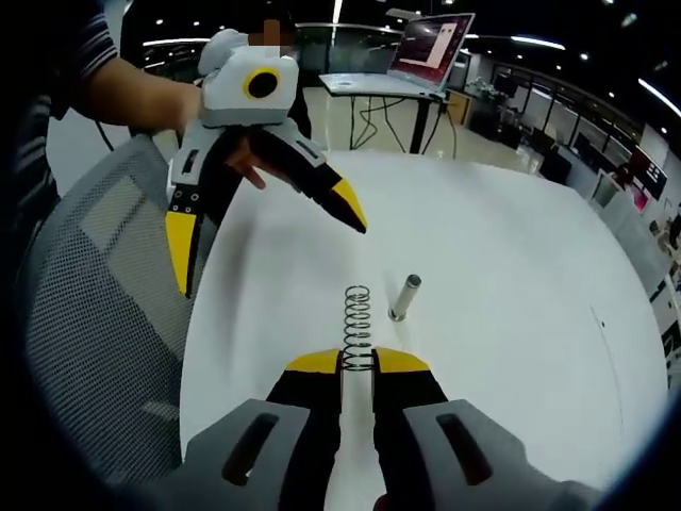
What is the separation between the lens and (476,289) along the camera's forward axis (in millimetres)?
232

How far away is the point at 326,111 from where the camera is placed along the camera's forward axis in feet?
10.135

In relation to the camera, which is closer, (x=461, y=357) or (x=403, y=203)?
(x=461, y=357)

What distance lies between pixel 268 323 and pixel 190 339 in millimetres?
86

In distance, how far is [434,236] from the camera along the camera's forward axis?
287 millimetres

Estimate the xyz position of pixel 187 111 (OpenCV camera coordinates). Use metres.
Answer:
(-0.154, -0.136, 0.142)

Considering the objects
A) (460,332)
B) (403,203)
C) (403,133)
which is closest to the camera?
(460,332)

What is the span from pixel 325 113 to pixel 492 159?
2.674m

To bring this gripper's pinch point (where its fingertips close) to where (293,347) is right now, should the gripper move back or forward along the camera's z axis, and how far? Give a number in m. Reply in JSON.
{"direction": "forward", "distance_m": 0.053}

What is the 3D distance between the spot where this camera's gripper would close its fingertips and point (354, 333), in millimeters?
67

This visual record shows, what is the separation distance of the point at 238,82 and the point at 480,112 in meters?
5.149

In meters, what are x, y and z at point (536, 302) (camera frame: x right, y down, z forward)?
(0.251, 0.067, 0.218)

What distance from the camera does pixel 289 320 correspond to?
196 mm

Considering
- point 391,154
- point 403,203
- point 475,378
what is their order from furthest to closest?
point 391,154, point 403,203, point 475,378

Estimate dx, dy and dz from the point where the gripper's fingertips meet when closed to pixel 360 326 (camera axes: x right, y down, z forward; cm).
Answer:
(0.6, 0.5, 7.1)

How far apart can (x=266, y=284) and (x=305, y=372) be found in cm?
15.4

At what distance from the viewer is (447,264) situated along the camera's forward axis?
25.5cm

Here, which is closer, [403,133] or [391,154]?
[391,154]

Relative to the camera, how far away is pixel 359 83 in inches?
16.23

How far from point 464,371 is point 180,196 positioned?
0.263 metres

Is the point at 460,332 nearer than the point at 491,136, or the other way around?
the point at 460,332

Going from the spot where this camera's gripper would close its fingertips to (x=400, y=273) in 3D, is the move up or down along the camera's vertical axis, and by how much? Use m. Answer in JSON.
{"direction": "up", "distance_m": 0.040}

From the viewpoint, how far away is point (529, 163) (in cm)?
306.8

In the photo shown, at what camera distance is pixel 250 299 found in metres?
0.207

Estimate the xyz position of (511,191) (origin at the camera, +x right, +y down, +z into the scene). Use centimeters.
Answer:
(39.1, -14.9, 42.5)

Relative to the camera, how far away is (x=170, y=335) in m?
0.170

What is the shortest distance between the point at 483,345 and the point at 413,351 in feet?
0.257
